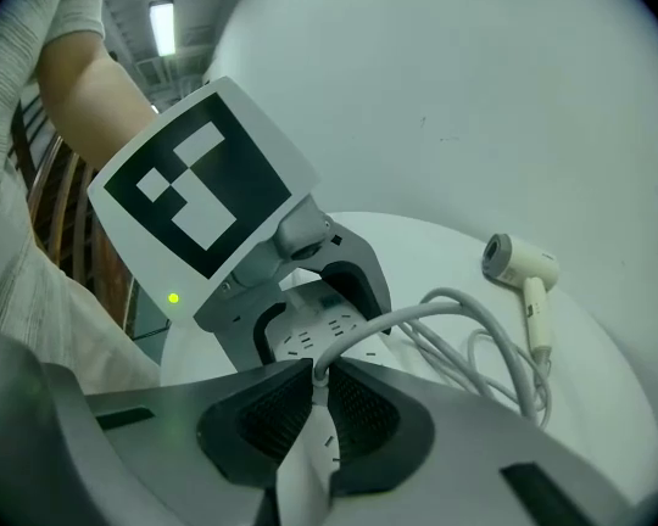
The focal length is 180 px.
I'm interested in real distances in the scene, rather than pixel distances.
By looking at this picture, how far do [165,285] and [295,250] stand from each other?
69 mm

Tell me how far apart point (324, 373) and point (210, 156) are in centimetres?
11.9

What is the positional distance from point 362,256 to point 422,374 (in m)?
0.132

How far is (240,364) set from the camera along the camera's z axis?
0.400 ft

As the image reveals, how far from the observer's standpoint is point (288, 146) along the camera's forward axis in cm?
8.7

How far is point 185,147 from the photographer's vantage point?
6.0 centimetres

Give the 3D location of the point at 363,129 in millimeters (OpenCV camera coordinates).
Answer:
(106, -398, 475)

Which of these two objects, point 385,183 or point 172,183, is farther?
point 385,183

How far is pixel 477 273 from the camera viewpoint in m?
0.253

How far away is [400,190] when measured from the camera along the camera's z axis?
47.3cm

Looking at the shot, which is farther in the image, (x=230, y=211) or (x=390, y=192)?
(x=390, y=192)

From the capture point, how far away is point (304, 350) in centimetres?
15.0

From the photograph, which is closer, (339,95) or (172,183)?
(172,183)

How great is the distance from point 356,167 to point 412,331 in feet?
1.776

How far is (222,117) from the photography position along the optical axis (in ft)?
0.213

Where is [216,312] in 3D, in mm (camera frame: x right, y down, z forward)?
(-75, 33, 109)

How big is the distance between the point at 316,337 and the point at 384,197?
19.14 inches

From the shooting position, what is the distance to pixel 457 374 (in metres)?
0.148

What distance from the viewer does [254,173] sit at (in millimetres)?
82

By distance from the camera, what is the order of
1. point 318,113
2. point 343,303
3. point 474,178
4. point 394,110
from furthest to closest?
point 318,113 > point 394,110 > point 474,178 > point 343,303

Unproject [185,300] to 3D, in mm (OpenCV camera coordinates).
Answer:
(-71, 19, 76)

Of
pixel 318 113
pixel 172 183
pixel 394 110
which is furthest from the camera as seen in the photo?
pixel 318 113

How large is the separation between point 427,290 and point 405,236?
0.426 ft
